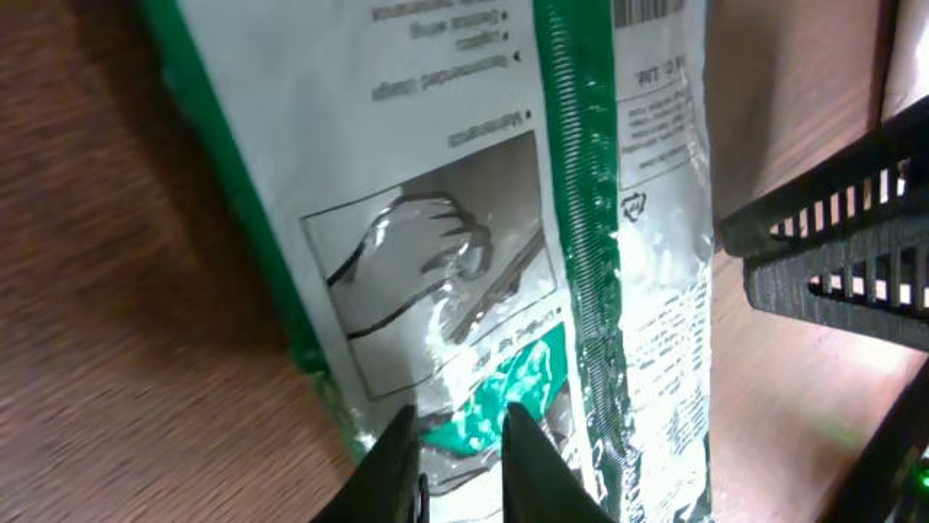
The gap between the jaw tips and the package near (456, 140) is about 2 in.
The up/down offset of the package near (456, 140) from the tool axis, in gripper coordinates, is 2 in up.
